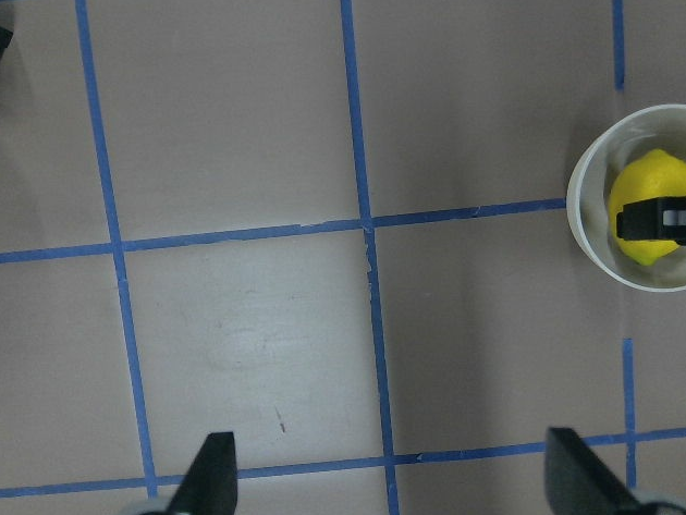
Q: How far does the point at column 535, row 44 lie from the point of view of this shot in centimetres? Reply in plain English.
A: The depth is 45.5cm.
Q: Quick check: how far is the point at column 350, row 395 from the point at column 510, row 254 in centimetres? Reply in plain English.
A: Looks like 20.6cm.
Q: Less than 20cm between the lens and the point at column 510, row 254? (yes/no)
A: No.
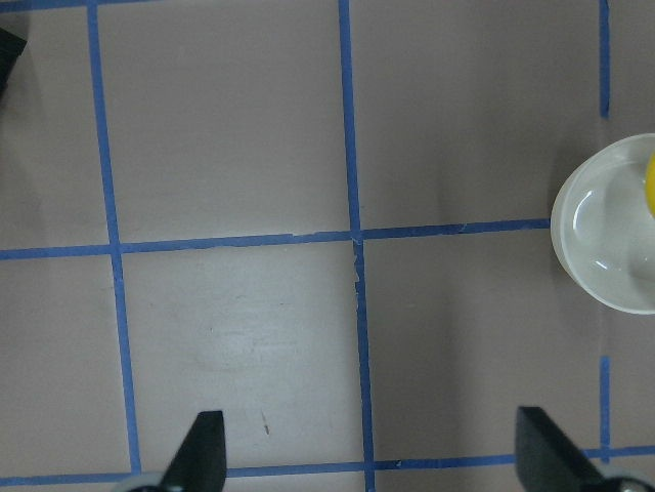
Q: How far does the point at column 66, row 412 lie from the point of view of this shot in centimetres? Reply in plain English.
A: The depth is 48.5cm.
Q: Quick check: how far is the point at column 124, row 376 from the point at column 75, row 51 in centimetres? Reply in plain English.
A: Looks like 32.1cm.
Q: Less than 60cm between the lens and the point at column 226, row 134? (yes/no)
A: Yes.
